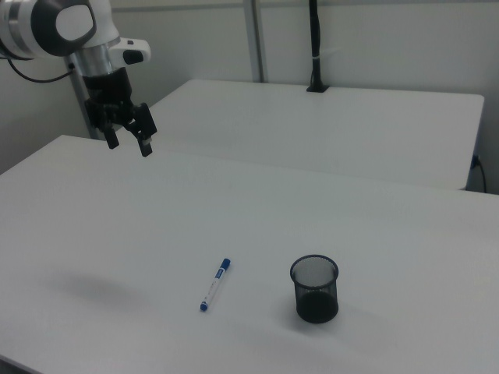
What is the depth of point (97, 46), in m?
0.774
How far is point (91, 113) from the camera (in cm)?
90.9
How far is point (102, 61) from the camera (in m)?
0.788
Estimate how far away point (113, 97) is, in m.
0.830
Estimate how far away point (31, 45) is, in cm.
68.6
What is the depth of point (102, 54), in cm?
78.3
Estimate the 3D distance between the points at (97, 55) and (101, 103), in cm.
8.7
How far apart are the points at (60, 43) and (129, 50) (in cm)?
13.3
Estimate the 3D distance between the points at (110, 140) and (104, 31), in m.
0.232
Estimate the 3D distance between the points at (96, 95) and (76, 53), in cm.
7.8
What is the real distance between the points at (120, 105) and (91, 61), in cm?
9.5
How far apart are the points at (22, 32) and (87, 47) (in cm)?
11.5
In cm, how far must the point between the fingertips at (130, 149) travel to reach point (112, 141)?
4.5
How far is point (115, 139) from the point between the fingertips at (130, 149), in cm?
4.5
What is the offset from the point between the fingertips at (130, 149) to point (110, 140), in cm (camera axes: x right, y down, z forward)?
-4.2, -1.9, 0.8
